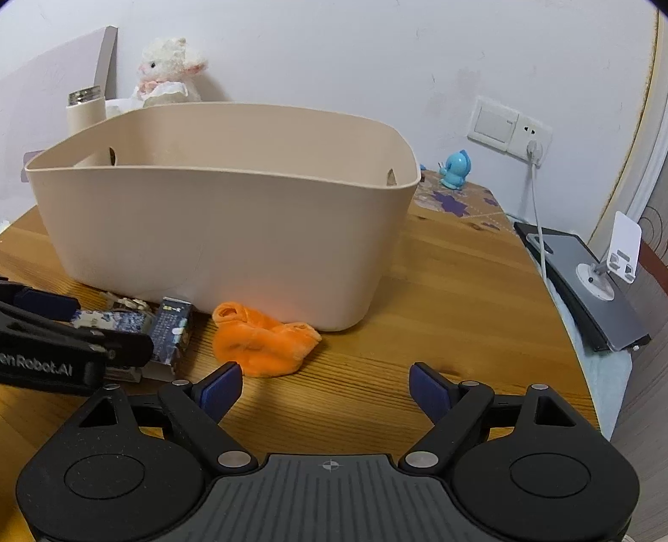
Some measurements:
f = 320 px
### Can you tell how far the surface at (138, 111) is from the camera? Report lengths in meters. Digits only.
0.275

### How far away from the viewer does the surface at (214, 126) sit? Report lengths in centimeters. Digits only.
30.8

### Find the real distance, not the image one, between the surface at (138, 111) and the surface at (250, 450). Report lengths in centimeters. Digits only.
35.4

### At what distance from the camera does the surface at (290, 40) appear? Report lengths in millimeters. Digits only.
465

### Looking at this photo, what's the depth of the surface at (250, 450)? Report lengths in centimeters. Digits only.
14.9

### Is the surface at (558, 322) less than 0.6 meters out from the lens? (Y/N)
Y

